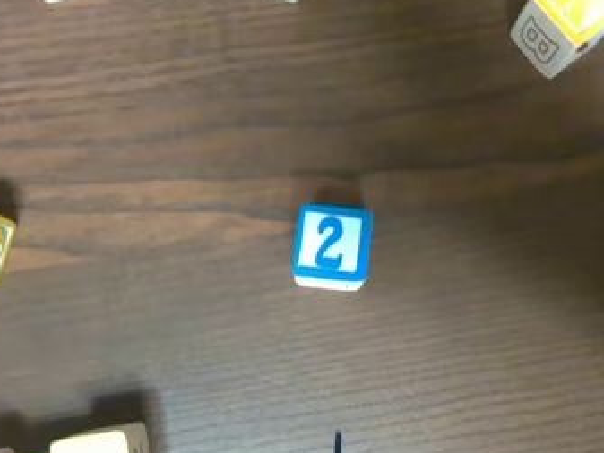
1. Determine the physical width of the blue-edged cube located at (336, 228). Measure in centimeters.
2.9 centimeters
